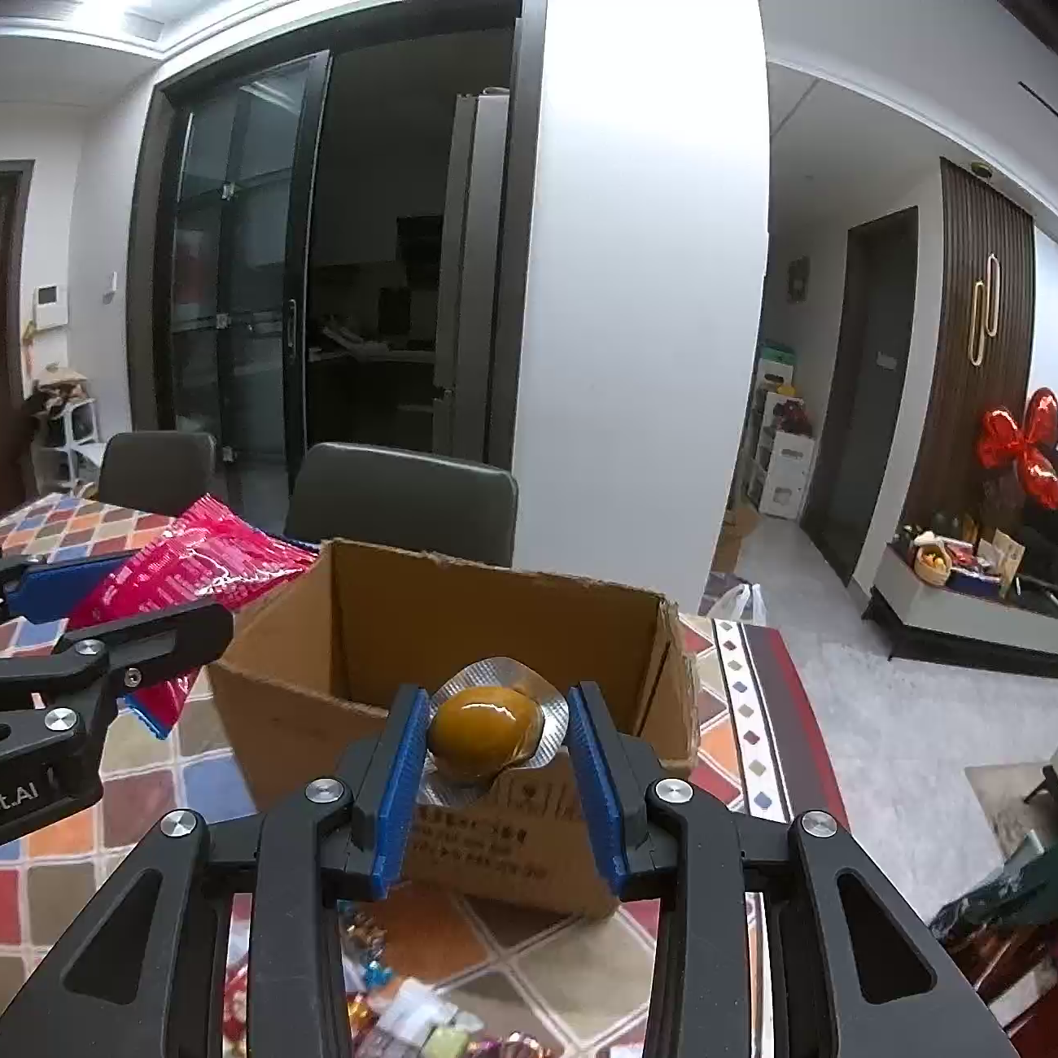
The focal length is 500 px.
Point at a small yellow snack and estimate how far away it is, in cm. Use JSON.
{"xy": [487, 729], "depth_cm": 10.3}
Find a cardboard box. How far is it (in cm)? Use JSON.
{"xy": [316, 662], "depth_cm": 32.6}
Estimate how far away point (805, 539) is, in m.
2.784
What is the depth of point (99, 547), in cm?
60.5
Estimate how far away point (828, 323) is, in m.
2.546
